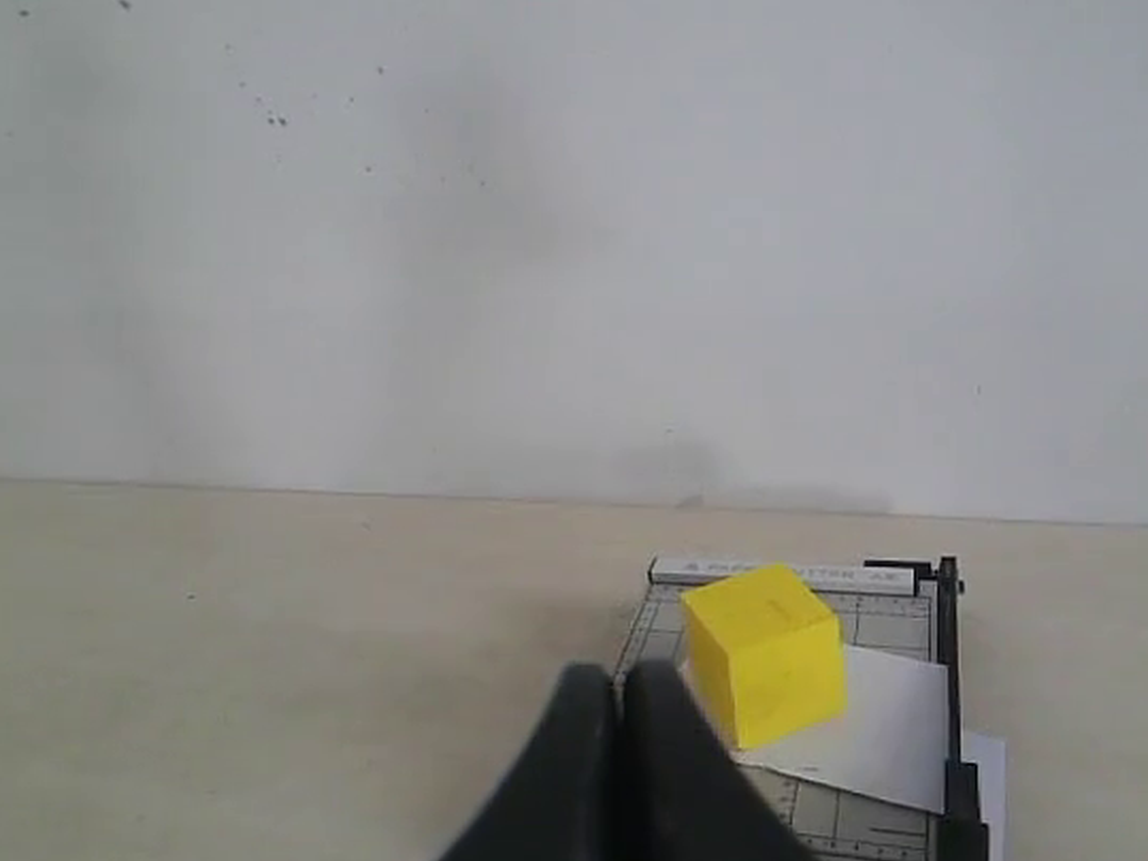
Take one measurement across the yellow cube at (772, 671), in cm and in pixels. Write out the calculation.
Actual size ~ 8.6 cm
Opposite edges: (742, 573), (791, 732)
Apparent size = sqrt((791 - 742)**2 + (732 - 573)**2) = 166 px
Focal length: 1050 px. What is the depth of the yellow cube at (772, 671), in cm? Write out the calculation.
Depth = focal length * actual size / apparent size = 1050 * 8.6 / 166 = 54.4 cm
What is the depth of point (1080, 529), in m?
0.75
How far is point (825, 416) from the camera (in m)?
0.78
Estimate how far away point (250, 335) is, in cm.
90.1
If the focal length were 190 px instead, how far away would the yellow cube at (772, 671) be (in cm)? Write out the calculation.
Depth = focal length * actual size / apparent size = 190 * 8.6 / 166 = 9.8 cm
